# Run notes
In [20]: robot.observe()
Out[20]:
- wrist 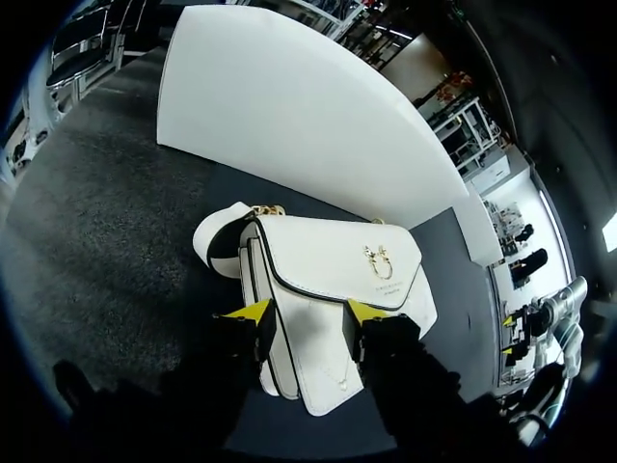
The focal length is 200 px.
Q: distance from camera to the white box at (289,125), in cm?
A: 16 cm
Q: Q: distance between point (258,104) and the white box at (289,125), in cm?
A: 3 cm
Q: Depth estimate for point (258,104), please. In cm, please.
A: 14 cm
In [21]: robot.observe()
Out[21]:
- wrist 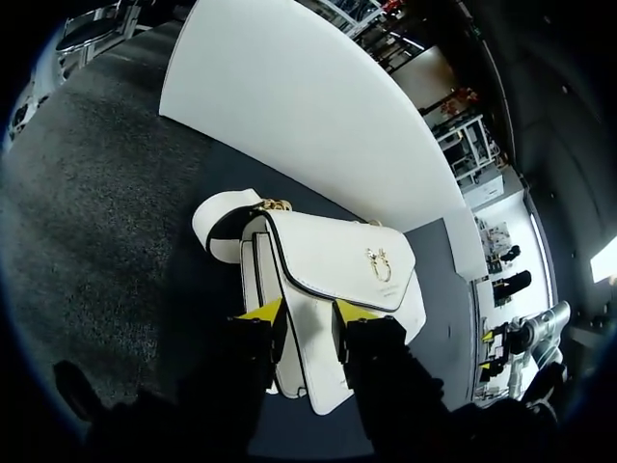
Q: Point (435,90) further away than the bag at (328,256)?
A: yes
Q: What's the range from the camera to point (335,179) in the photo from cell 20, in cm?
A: 22 cm
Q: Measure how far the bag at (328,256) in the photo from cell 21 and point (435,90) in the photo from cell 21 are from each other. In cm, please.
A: 465 cm
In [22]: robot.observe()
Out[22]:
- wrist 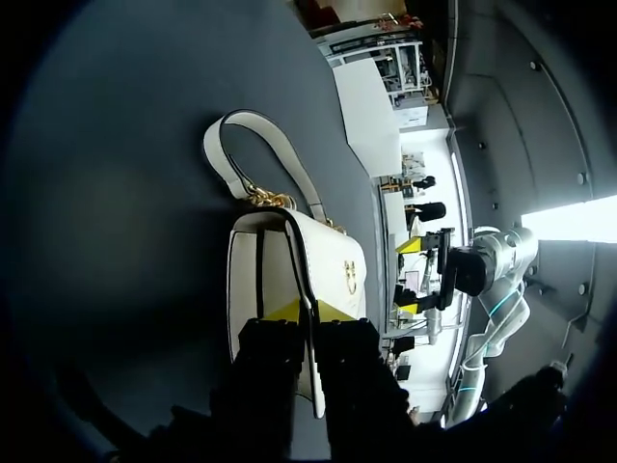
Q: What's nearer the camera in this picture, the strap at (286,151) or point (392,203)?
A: the strap at (286,151)
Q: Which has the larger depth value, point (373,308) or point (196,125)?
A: point (373,308)
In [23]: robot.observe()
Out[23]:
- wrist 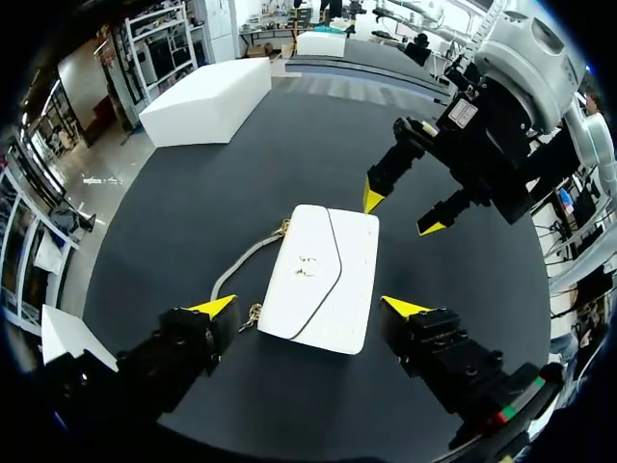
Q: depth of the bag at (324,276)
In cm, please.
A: 25 cm
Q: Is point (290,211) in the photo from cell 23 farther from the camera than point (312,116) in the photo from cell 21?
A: yes
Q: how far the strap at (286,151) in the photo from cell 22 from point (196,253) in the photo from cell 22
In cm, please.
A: 14 cm
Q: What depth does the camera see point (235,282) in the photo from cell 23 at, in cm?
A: 31 cm
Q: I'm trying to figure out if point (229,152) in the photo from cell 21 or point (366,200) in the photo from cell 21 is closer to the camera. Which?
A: point (229,152) in the photo from cell 21
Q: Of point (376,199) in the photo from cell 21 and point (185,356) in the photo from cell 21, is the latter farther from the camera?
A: no
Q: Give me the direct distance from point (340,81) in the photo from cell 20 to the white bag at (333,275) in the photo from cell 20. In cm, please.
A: 14 cm
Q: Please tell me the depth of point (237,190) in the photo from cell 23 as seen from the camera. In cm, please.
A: 40 cm
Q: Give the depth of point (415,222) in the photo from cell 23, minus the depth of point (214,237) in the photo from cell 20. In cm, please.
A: 24 cm
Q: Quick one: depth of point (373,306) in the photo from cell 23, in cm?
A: 29 cm
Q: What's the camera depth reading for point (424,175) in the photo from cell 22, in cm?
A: 496 cm
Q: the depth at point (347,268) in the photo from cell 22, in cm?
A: 16 cm
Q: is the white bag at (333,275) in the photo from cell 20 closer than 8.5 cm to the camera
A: no
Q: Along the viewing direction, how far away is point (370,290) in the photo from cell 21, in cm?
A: 14 cm
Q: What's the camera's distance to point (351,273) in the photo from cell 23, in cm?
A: 26 cm
